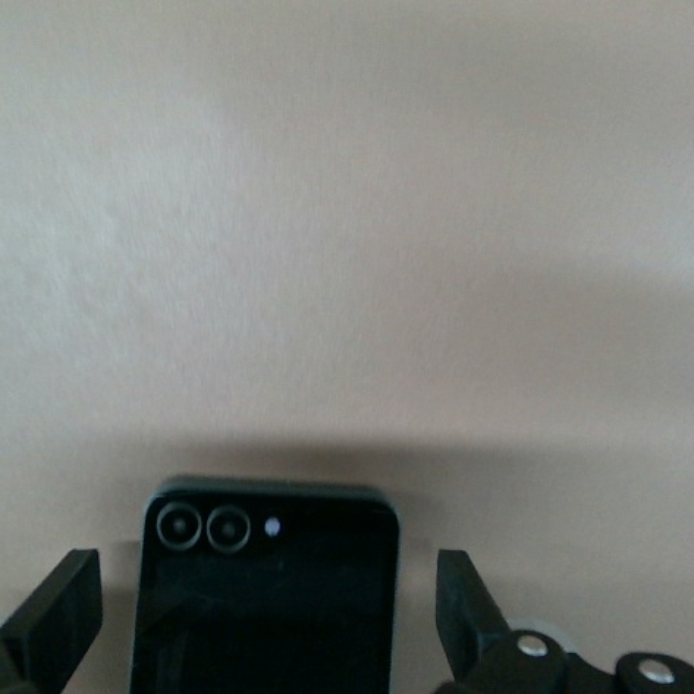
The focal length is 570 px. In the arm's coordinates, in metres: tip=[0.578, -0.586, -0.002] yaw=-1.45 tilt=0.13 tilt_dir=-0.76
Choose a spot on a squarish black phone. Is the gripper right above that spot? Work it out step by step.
Squarish black phone: pixel (266, 599)
Spot straight below the gripper: (269, 563)
Error right in the image ≈ -0.001 m
Error up in the image ≈ -0.004 m
Image right, in the arm's axes = (cos(yaw), sin(yaw)) = (cos(-1.45), sin(-1.45)) = (0.121, -0.993)
Image up, in the arm's axes = (-sin(yaw), cos(yaw)) = (0.993, 0.121)
Move = error right · image right + error up · image up = -0.001 · (0.121, -0.993) + (-0.004) · (0.993, 0.121) = (-0.004, 0.001) m
Target = tip + move = (0.578, -0.586) + (-0.004, 0.001) = (0.574, -0.585) m
Length of the move = √((-0.004)² + 0.001²) = 0.004 m
Lined up (within 0.02 m)? 0.004 < 0.02, so yes
